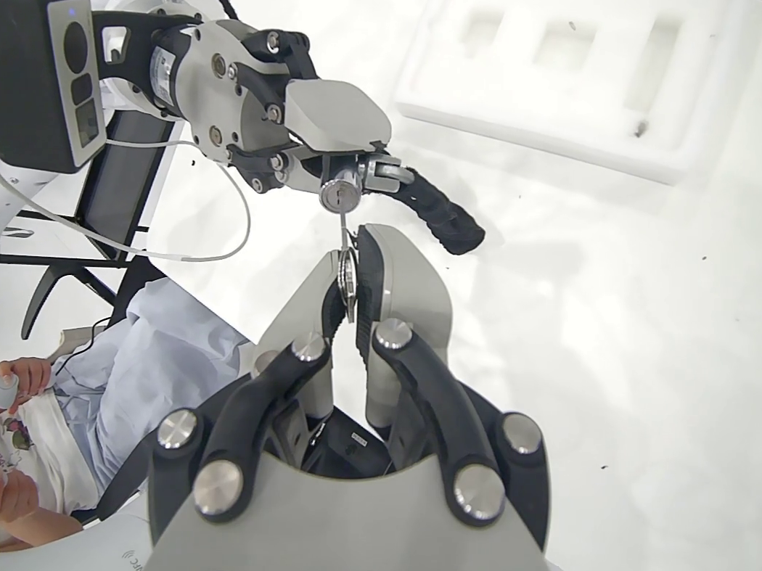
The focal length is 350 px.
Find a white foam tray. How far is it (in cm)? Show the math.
Location: (596, 55)
Endpoints: (427, 3), (723, 80)
Size in the image = √((723 - 427)² + (80 - 3)²) = 306 px
Actual size ≈ 31.3 cm
Distance from the camera = focal length · actual size / size in the image = 350 · 31.3 / 306 = 35.8 cm
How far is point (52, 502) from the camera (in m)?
0.619
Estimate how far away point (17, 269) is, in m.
2.211
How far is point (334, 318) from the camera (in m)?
0.107
